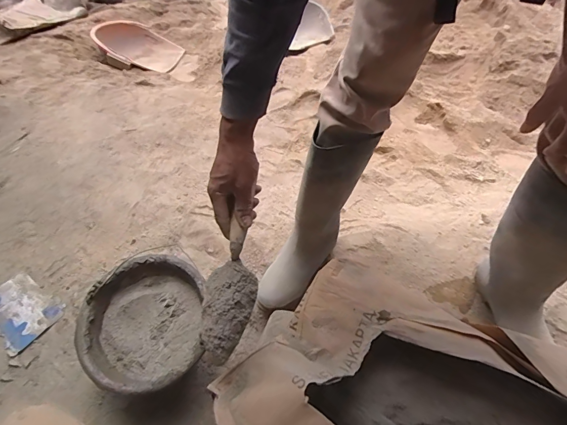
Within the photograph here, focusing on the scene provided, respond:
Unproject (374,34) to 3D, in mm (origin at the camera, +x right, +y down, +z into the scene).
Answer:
(125, -244, 491)

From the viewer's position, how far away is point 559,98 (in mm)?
427

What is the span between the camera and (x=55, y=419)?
1.447 ft

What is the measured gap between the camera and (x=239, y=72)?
1.477 ft

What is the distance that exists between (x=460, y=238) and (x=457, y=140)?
1.513 feet

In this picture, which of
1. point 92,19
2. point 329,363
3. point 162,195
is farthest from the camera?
point 92,19

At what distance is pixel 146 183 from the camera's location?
3.608 ft

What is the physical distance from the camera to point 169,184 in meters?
1.106

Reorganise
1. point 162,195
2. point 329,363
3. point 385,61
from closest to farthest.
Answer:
1. point 385,61
2. point 329,363
3. point 162,195

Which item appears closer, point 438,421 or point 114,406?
point 438,421

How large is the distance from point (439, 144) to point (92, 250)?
1134mm

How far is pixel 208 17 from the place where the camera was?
2.381 meters

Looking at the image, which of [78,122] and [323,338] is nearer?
[323,338]

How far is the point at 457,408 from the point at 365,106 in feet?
1.589

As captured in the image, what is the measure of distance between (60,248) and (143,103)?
0.710 meters

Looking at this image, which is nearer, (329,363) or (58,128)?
(329,363)

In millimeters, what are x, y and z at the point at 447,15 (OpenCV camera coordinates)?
(211, -255, 464)

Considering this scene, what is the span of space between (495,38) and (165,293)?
1.482 metres

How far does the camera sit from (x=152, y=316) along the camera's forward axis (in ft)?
2.305

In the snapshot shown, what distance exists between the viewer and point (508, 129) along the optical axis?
1.213 meters

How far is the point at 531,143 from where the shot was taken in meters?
1.190

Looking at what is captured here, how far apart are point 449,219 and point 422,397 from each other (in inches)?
21.45

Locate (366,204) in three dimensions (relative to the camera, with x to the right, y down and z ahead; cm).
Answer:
(24.0, -2.2, 104.0)
